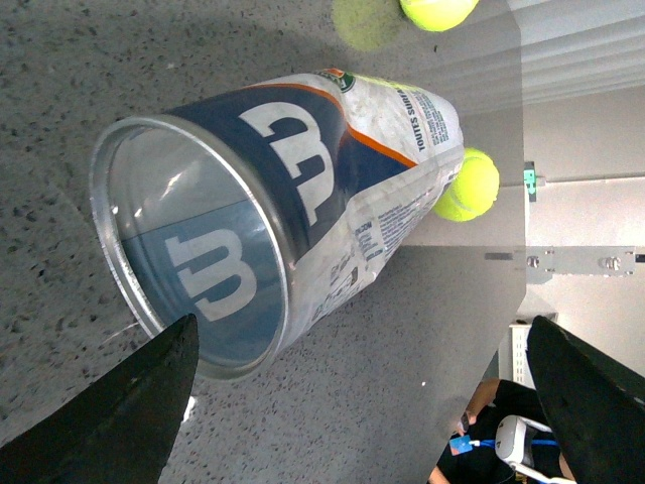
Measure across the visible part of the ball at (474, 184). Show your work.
Actual size ≈ 6.3 cm
Opposite edges: (454, 221), (489, 158)
Size in the image = √((489 - 454)² + (221 - 158)²) = 72 px
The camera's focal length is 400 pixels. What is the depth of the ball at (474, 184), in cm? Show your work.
Depth = focal length · actual size / size in the image = 400 · 6.3 / 72 = 35.0 cm
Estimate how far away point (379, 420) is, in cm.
30.4
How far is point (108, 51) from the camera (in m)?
0.13
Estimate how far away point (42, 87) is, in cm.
11.5
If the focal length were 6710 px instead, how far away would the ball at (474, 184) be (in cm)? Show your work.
Depth = focal length · actual size / size in the image = 6710 · 6.3 / 72 = 587.1 cm
